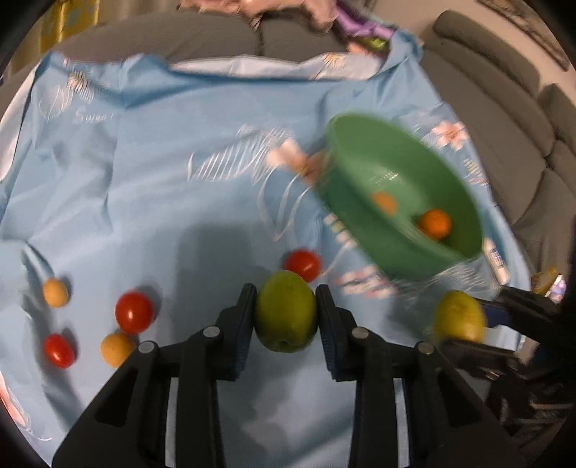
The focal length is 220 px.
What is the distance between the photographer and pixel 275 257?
0.604 feet

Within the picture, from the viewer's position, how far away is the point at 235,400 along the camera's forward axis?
0.116 meters

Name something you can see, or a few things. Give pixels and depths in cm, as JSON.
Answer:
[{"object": "green fruit", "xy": [286, 311], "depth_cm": 9.7}, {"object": "red tomato", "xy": [302, 264], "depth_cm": 16.4}]

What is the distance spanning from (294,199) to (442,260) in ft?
0.445

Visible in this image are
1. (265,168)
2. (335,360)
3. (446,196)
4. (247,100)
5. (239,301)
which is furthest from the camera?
(247,100)

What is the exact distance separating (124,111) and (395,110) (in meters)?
0.671

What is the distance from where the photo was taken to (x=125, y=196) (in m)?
0.153

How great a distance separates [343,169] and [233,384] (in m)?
0.173

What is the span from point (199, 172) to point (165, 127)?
14.4cm

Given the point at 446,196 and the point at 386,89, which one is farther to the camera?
the point at 386,89

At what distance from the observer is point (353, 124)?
0.752 ft

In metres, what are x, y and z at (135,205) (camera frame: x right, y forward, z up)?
(-0.136, 0.160, 0.026)

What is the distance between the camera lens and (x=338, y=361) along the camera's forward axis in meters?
0.068

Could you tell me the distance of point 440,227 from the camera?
0.723 feet

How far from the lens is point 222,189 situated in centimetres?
20.1

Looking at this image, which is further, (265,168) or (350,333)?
(265,168)

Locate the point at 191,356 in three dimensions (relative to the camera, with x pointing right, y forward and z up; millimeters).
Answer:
(-34, 62, -42)

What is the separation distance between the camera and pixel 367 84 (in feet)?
1.526
